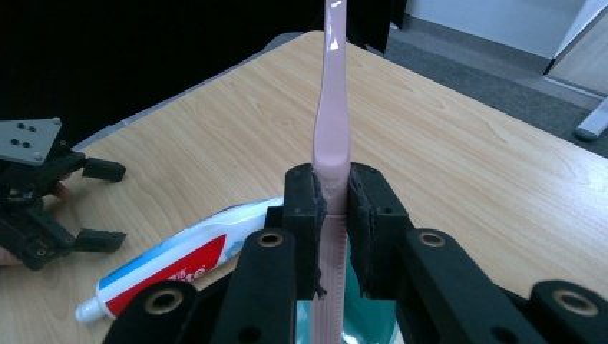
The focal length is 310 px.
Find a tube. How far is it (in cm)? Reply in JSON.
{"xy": [200, 248], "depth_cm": 27.1}
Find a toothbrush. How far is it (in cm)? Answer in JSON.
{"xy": [334, 168], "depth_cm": 9.2}
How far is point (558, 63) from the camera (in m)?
1.371
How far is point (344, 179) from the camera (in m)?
0.093
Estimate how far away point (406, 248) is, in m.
0.070
